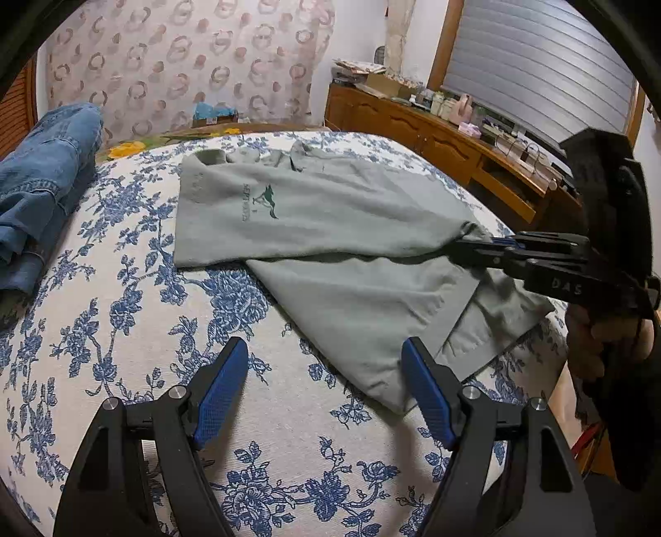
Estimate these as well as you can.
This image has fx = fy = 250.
[request] please estimate depth for the surface at [532, 305]
Report lengths in inches.
[reply] 7.2
[request] From the camera's point of view, is the surface at [435, 347] or the surface at [193, 222] farther away?
[reply] surface at [193, 222]
[request] How far is the surface at [497, 116] from me, looking through this camera? Report lengths in inches.
[reply] 44.9
